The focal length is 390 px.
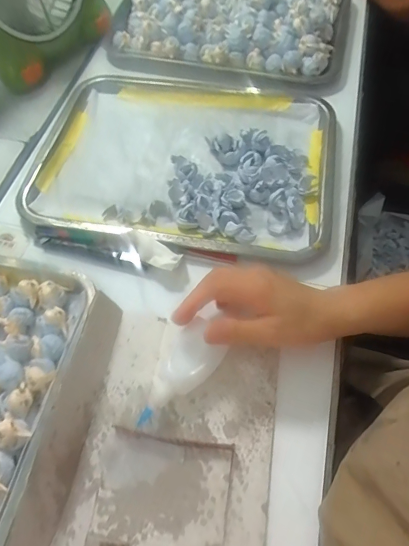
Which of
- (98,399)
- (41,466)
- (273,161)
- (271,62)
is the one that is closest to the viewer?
(41,466)

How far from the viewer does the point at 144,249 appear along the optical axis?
15.95 inches

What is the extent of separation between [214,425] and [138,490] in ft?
0.26

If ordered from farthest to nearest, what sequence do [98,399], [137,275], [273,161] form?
[273,161]
[137,275]
[98,399]

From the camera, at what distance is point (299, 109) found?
51.4 cm

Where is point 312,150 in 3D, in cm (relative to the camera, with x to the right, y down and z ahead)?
(13.3, -15.0, 48.3)

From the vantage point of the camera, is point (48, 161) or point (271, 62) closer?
point (48, 161)

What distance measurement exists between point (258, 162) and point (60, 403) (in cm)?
33.2

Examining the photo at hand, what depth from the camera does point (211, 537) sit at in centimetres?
29.2

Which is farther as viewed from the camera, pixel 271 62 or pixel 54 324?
pixel 271 62

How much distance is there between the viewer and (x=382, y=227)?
825 mm

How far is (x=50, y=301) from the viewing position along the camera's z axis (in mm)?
387

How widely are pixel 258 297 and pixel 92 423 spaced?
0.583ft

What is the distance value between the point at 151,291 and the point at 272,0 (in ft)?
1.66

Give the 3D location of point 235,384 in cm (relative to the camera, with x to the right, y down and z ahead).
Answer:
(2.7, 10.0, 35.2)

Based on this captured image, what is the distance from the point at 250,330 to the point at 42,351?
187 mm

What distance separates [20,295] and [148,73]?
1.241ft

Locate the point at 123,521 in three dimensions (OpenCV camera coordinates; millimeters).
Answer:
(-61, 189, 300)

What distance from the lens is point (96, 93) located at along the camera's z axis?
55.5 centimetres

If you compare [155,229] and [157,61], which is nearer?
[155,229]

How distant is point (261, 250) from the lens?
16.05 inches

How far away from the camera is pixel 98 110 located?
21.26 inches

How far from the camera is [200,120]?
0.53 metres
